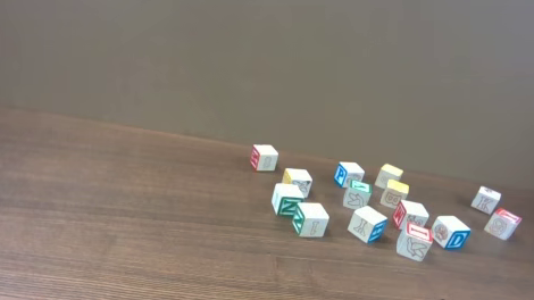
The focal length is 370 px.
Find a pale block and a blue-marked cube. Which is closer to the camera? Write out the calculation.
Pale block: pixel (311, 217), depth ≈ 41.7 cm
Blue-marked cube: pixel (349, 172), depth ≈ 54.5 cm
Compare the depths: 41.7 < 54.5
Closer: pale block
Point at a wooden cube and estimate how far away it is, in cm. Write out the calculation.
Location: (415, 238)
Edges: (408, 256), (420, 226)
Apparent size = sqrt((420 - 408)^2 + (256 - 226)^2) = 32 px
Real size ≈ 3.9 cm
Depth = focal length * real size / apparent size = 370 * 3.9 / 32 = 45.1 cm
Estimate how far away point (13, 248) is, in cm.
32.8
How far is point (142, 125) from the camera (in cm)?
60.9
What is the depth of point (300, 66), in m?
0.57
